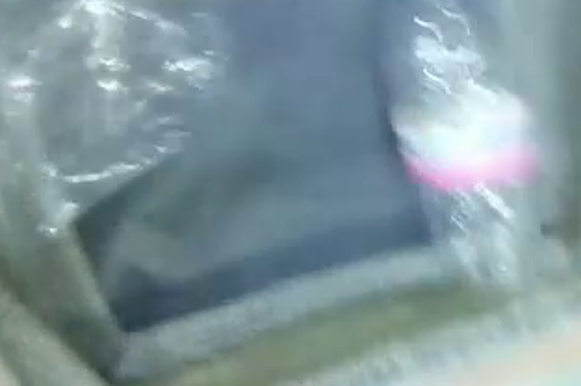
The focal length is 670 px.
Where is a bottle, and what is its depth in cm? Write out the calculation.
Position in the image: (463, 130)
Edges: (396, 133), (512, 93)
Span in the image = sqrt((512 - 396)**2 + (133 - 93)**2) = 123 px
Actual span ~ 5.4 cm
Distance from the camera = focal length * actual span / span in the image = 670 * 5.4 / 123 = 29.4 cm
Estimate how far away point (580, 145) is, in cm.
31.4
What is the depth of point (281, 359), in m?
0.331
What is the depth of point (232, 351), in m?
0.345
